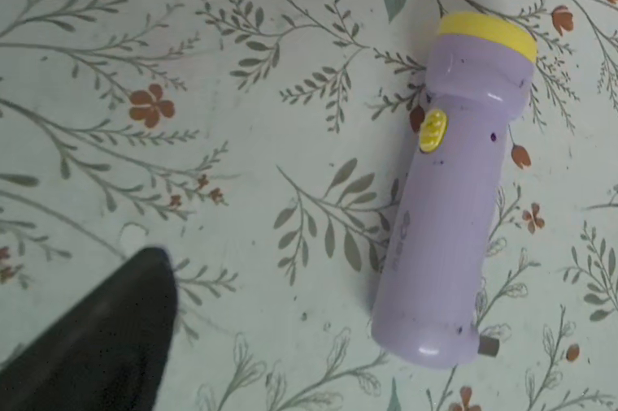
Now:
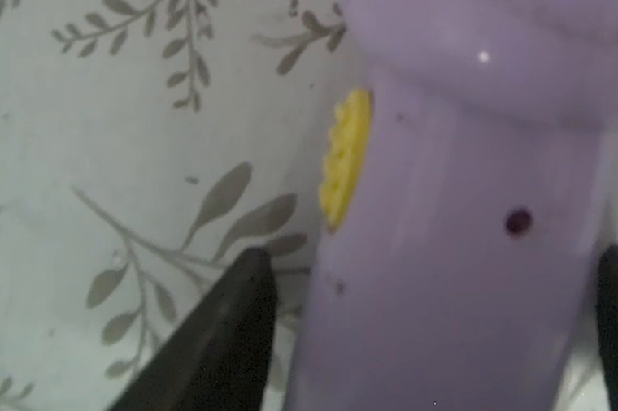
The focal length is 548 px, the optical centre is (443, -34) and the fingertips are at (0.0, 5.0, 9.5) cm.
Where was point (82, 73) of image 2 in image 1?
[289, 111]
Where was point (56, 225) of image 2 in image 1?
[265, 184]
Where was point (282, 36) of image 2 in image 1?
[374, 104]
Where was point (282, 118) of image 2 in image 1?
[371, 139]
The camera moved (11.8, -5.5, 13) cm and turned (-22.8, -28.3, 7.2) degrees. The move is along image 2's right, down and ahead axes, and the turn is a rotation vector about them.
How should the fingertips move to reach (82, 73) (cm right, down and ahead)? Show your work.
Match in image 1: (289, 111)
Lens distortion: small
With the camera's turn undone = (289, 111) rotated by (22.8, 28.3, -7.2) degrees = (574, -115)
Parallax in x = 574 − 82 = 492 px
Pixels from centre = 574 − 443 = 131 px
Depth = (focal length × move right − pixels from centre × move ahead) / parallax = (548 × 11.8 − 131 × 13) / 492 = (6466.4 − 1703) / 492 = 4763.4 / 492 = 9.7 cm
Right of the camera = (x − centre x) × depth / focal length = (82 − 443) × 9.7 / 548 = -6.4 cm
Down from the camera = (y − centre y) × depth / focal length = (73 − (-34)) × 9.7 / 548 = 1.9 cm
Offset = (right, down, depth) − fingertips = (-6.4, 1.9, 9.7) − (0.0, 5.0, 9.5) = (-6.4, -3.1, 0.2) cm
Would closing now pinch that exact spot? no
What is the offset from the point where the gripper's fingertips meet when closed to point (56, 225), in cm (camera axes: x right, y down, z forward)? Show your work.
Match in image 1: (265, 184)
Lens distortion: small
With the camera's turn undone = (265, 184) rotated by (22.8, 28.3, -7.2) degrees = (561, -49)
Parallax in x = 561 − 56 = 505 px
Pixels from centre = 561 − 443 = 118 px
Depth = (focal length × move right − pixels from centre × move ahead) / parallax = (548 × 11.8 − 118 × 13) / 505 = (6466.4 − 1534) / 505 = 4932.4 / 505 = 9.8 cm
Right of the camera ≈ -6.9 cm
Down from the camera ≈ 4.3 cm
Offset = (right, down, depth) − fingertips = (-6.9, 4.3, 9.8) − (0.0, 5.0, 9.5) = (-6.9, -0.7, 0.3) cm
Would closing now pinch that exact spot? no
